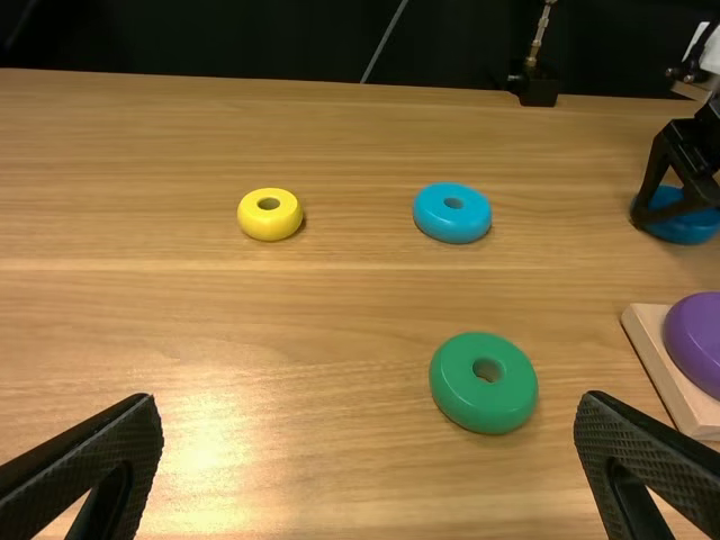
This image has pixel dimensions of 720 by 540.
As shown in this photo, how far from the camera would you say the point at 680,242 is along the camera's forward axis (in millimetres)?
354

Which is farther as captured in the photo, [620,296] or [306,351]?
[620,296]

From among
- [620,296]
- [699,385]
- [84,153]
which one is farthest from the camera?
[84,153]

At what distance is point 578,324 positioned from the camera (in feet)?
0.941

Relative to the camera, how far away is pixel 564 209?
387 mm

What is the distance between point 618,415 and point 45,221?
0.385 metres

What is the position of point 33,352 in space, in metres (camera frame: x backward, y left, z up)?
(-0.243, 0.184, -0.047)

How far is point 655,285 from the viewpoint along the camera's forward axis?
12.63 inches

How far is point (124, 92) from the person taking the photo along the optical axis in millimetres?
501

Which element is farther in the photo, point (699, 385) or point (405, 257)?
point (405, 257)

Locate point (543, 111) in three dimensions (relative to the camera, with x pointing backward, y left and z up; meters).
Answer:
(-0.546, -0.225, 0.195)

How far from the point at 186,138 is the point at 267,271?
0.212 metres

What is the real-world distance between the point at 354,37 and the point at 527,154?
27.8 centimetres

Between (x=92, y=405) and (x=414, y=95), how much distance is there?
487 millimetres

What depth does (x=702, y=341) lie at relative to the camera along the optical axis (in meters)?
0.231

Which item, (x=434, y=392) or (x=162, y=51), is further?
(x=162, y=51)

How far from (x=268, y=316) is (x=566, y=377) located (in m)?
0.182

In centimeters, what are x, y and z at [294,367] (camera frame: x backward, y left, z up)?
(-24.8, 3.9, -5.6)

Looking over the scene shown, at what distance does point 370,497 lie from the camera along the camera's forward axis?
19.9cm

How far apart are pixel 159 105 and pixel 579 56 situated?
55.6 centimetres

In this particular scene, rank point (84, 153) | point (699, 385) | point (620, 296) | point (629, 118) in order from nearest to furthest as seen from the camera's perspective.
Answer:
point (699, 385) → point (620, 296) → point (84, 153) → point (629, 118)

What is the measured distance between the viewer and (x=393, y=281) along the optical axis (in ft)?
1.001

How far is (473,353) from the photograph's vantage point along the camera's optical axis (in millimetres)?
239
